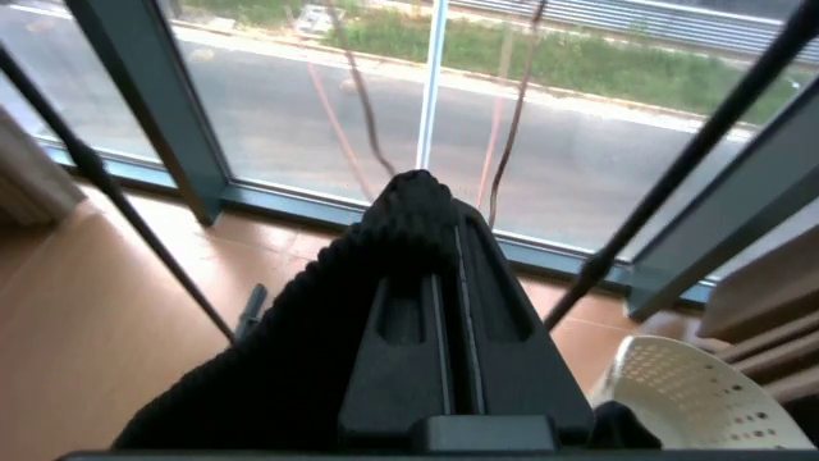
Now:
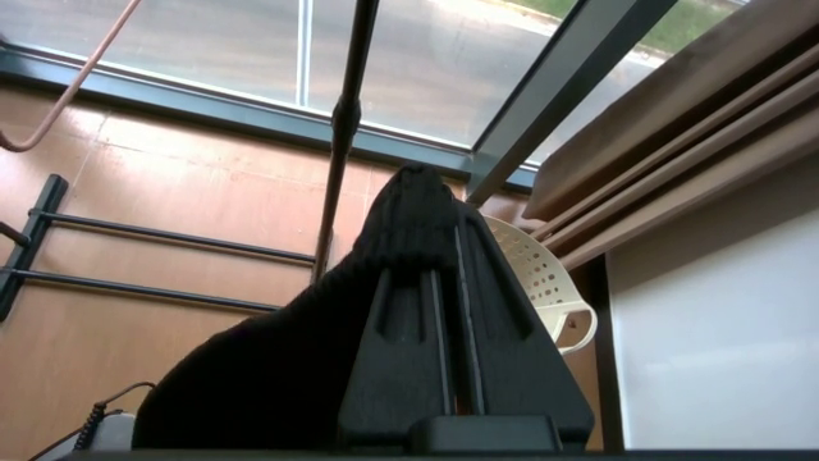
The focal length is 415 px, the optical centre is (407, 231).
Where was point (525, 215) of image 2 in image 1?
[700, 334]
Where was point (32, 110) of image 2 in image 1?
[244, 230]
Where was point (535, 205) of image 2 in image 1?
[714, 324]
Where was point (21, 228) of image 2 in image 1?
[234, 330]
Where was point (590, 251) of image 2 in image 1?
[806, 385]
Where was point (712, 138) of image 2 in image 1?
out of view
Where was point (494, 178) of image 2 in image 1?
[666, 294]
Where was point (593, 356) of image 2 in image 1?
out of view
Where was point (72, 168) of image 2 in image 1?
[270, 278]
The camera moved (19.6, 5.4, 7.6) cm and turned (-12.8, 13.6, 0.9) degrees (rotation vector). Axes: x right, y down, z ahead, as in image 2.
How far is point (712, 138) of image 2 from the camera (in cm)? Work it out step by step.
Match in image 1: out of view, so can't triangulate
Estimated depth ~ 85.2 cm
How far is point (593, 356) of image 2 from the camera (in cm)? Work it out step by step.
Match in image 1: out of view, so can't triangulate
Estimated depth ~ 136.1 cm
